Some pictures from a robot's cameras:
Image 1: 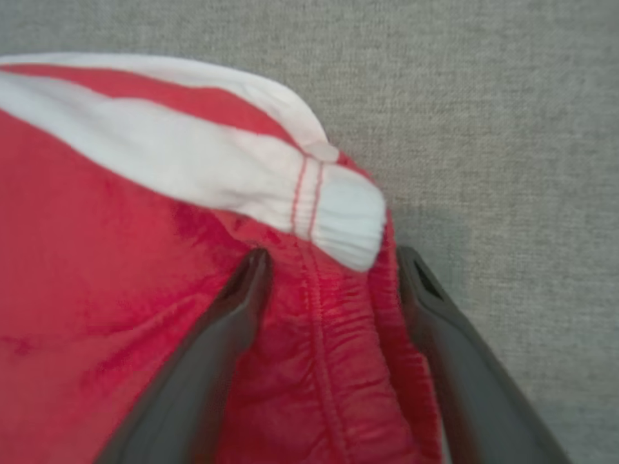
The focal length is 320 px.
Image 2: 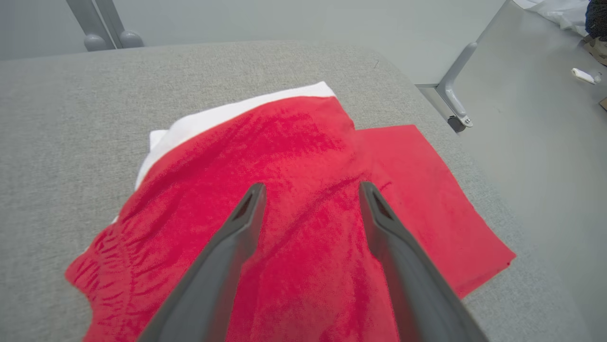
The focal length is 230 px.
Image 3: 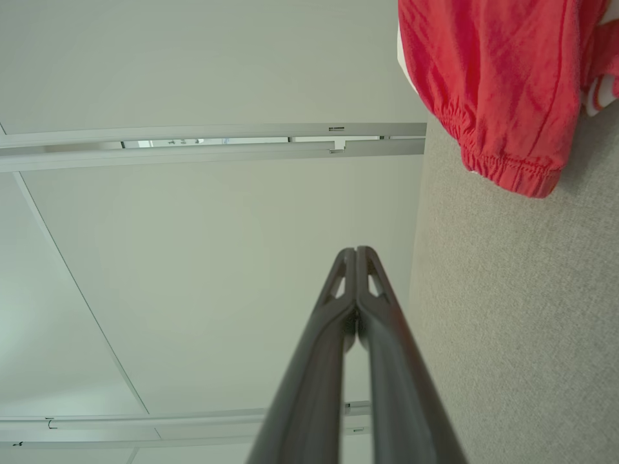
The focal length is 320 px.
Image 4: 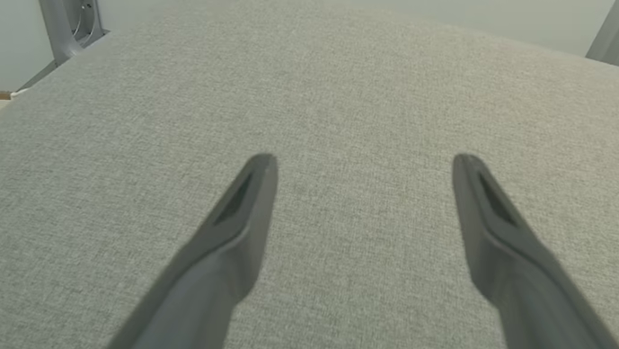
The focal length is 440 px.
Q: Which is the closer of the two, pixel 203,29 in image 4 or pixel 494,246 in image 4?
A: Pixel 494,246 in image 4.
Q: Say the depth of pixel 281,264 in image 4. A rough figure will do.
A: 22 centimetres.
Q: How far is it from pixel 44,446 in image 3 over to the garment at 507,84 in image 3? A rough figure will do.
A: 207 centimetres.
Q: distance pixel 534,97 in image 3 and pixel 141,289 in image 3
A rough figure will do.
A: 104 centimetres.
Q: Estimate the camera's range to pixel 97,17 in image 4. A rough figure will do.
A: 91 centimetres.
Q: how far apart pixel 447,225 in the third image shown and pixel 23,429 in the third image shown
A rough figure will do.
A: 186 centimetres.
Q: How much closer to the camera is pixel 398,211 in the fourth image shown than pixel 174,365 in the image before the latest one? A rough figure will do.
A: 88 centimetres.
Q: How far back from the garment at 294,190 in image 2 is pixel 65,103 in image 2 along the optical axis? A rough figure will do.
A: 8 centimetres.
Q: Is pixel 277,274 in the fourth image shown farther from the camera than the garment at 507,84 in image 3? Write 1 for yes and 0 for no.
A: 1
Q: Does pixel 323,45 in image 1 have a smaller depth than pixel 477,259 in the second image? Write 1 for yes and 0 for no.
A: 1
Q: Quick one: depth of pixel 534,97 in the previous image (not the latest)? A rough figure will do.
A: 13 centimetres.
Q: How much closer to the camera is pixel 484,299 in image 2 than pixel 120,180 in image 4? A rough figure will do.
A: 8 centimetres.
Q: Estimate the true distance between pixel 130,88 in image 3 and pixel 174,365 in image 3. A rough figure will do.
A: 87 centimetres.
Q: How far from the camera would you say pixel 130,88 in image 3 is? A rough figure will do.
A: 70 centimetres.
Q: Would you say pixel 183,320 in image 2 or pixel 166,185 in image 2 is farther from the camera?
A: Pixel 166,185 in image 2.
